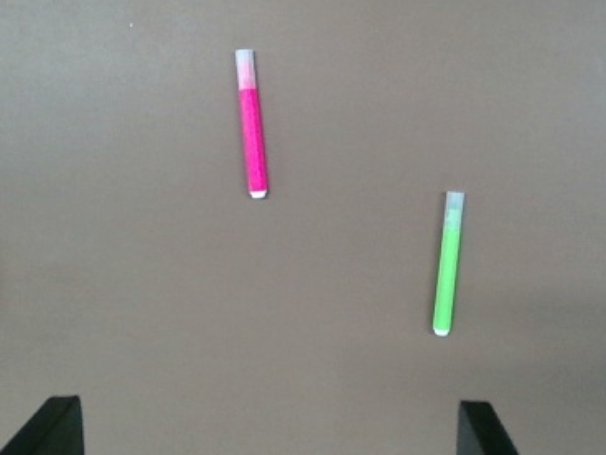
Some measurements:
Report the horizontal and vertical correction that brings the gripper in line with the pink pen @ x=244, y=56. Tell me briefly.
You'd go 2.1 inches to the left and 4.9 inches up.
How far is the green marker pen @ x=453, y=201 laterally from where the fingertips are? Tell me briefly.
5.3 inches to the right, roughly.
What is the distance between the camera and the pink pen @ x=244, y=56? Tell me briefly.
Its depth is about 22.3 inches.
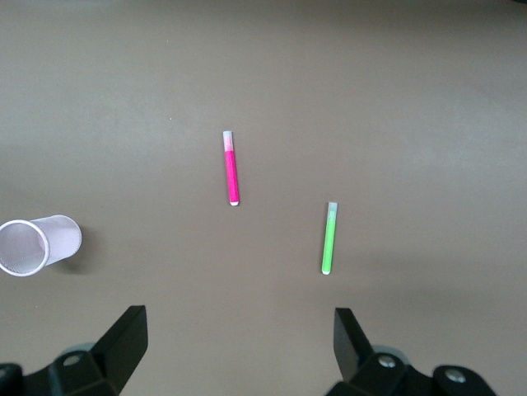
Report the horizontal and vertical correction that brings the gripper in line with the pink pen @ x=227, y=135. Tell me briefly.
You'd go 2.1 inches to the left and 4.9 inches up.
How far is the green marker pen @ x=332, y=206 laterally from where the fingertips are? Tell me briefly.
5.3 inches to the right, roughly.
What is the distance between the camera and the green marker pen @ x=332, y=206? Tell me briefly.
Its depth is about 22.6 inches.
